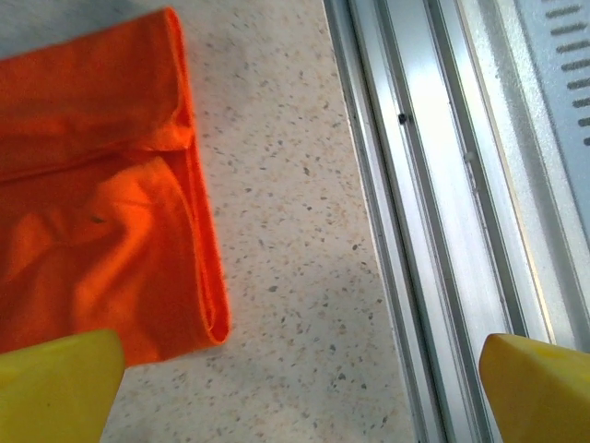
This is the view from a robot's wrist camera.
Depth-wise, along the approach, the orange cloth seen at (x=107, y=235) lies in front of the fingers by 113 mm.
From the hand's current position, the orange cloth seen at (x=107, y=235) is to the left.
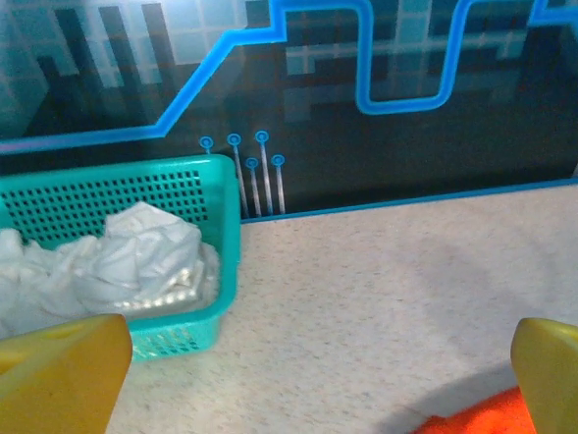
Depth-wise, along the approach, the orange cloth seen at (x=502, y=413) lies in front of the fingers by 131 mm.
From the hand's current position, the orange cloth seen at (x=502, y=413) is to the right.
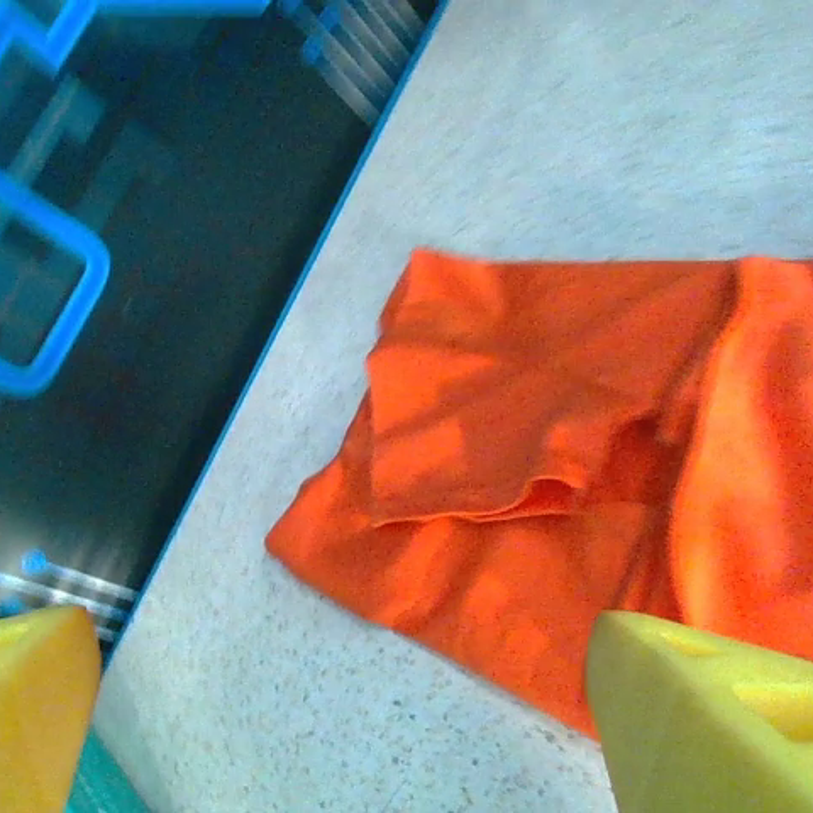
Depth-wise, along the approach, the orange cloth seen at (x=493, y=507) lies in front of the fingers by 210 mm.
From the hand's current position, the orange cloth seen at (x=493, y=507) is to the right.
